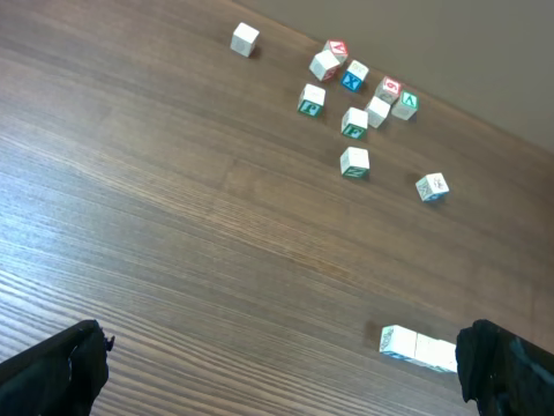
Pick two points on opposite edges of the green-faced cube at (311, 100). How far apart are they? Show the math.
Physical size ≈ 4.1 cm
Edges: (307, 114), (316, 87)
Size in pixels = √((316 − 307)² + (114 − 87)²) = 28 px
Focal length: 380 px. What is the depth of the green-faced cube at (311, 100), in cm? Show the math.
Distance = focal length × physical size / size in pixels = 380 × 4.1 / 28 = 55.6 cm
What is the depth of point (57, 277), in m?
0.375
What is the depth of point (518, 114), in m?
0.667
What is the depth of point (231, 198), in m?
0.471
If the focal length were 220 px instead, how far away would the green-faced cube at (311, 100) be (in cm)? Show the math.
Distance = focal length × physical size / size in pixels = 220 × 4.1 / 28 = 32.2 cm
